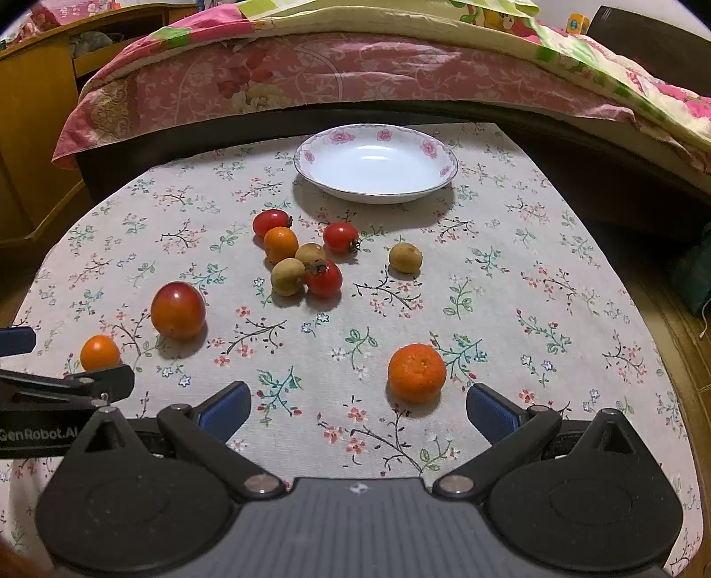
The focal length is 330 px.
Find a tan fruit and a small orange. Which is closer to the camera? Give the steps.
Tan fruit: at (287, 274), depth ~ 24.1 cm
Small orange: at (416, 368), depth ~ 18.9 cm
Comparison: 18.9 < 24.1
Closer to the camera: small orange
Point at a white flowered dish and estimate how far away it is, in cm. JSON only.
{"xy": [361, 163], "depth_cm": 37.6}
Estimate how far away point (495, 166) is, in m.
0.40
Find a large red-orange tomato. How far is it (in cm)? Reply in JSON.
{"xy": [178, 303], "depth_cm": 20.6}
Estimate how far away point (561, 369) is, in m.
0.22
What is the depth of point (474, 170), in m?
0.39
